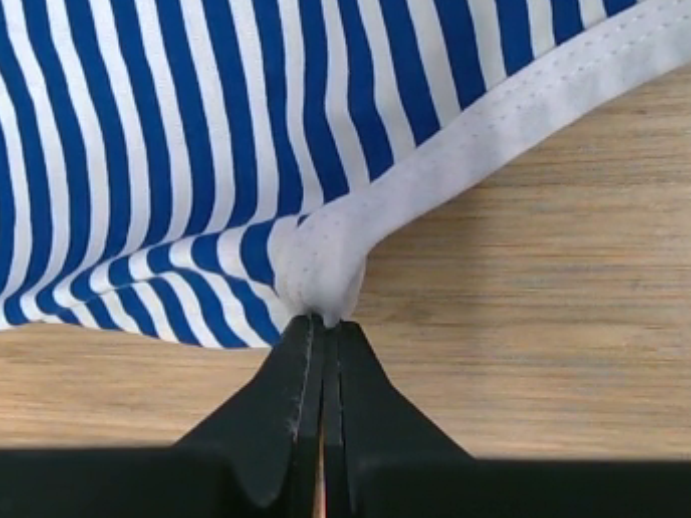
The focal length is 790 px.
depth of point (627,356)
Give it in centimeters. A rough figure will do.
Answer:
The camera is 15 cm from point (627,356).
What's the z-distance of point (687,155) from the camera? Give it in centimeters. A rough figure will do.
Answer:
Around 14 cm.
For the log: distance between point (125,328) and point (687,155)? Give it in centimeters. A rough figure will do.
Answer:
My estimate is 12 cm.
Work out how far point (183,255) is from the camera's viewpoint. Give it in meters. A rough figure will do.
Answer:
0.16 m or so.
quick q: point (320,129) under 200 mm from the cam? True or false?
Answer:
true
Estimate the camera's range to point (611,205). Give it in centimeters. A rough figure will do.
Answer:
About 15 cm from the camera.
